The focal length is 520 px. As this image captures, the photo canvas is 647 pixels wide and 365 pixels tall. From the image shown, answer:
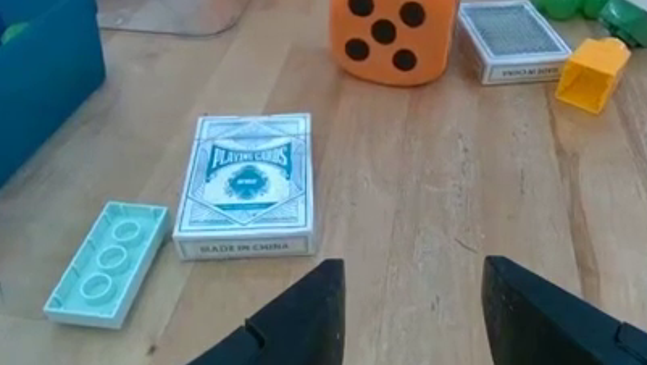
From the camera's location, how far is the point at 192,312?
23.9cm

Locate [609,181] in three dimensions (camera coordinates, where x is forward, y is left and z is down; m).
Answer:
(0.290, -0.166, 0.000)

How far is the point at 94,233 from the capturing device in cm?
25.7

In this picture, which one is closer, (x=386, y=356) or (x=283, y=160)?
(x=386, y=356)

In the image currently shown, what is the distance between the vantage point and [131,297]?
238 mm

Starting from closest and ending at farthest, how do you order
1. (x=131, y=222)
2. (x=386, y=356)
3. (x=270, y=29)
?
(x=386, y=356) → (x=131, y=222) → (x=270, y=29)

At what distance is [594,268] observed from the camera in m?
0.248

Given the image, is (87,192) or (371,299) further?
(87,192)

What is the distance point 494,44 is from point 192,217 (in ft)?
0.803

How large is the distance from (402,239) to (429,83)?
0.145 metres

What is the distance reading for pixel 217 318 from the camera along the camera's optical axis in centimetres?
23.7

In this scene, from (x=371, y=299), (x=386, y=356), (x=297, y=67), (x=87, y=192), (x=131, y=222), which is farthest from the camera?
(x=297, y=67)

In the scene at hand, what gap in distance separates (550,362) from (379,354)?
0.515ft

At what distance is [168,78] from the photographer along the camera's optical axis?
0.376m

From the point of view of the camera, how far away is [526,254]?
0.257 metres

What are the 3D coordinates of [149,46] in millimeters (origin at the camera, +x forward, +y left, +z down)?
(407, 132, -104)

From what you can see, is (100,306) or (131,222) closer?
(100,306)

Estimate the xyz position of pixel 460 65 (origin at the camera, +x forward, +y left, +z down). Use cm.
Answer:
(38.0, -10.2, -8.7)

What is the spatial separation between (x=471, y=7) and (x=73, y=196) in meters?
0.311

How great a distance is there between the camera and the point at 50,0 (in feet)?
1.149

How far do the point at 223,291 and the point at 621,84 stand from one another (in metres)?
0.309

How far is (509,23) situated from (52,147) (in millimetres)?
325

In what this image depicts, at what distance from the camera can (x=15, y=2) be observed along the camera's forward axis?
35.8cm
